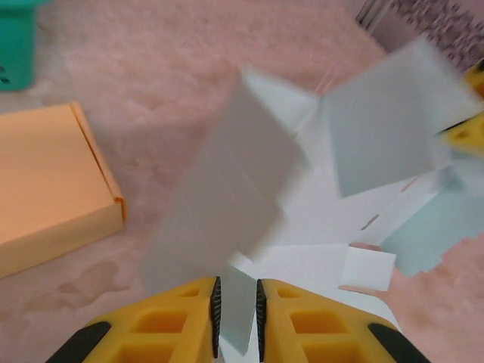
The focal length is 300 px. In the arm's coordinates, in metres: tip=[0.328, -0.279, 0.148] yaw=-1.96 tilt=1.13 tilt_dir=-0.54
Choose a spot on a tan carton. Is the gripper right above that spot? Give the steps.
Tan carton: at (53, 181)
Going straight down, the gripper lands at: (174, 352)
Error right in the image ≈ -0.099 m
Error up in the image ≈ 0.089 m
Image right, in the arm's axes = (cos(yaw), sin(yaw)) = (cos(-1.96), sin(-1.96)) = (-0.379, -0.925)
Image up, in the arm's axes = (-sin(yaw), cos(yaw)) = (0.925, -0.379)
Move = error right × image right + error up × image up = -0.099 × (-0.379, -0.925) + 0.089 × (0.925, -0.379) = (0.120, 0.058) m
Goal = tip + move = (0.328, -0.279) + (0.120, 0.058) = (0.448, -0.221) m
Distance to move = √(0.120² + 0.058²) = 0.133 m
Lined up (within 0.02 m)? 0.133 ≥ 0.02, so no
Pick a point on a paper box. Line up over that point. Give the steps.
Paper box: at (227, 204)
Going straight down, the gripper lands at: (174, 352)
Error right in the image ≈ -0.006 m, ignoring height (the point only appears right of the landing spot because of the viewpoint)
Error up in the image ≈ 0.029 m
Image right, in the arm's axes = (cos(yaw), sin(yaw)) = (cos(-1.96), sin(-1.96)) = (-0.379, -0.925)
Image up, in the arm's axes = (-sin(yaw), cos(yaw)) = (0.925, -0.379)
Move = error right × image right + error up × image up = -0.006 × (-0.379, -0.925) + 0.029 × (0.925, -0.379) = (0.029, -0.005) m
Goal = tip + move = (0.328, -0.279) + (0.029, -0.005) = (0.357, -0.284) m
Distance to move = √(0.029² + (-0.005)²) = 0.029 m
Lined up before moving (within 0.02 m)? 0.029 ≥ 0.02, so no
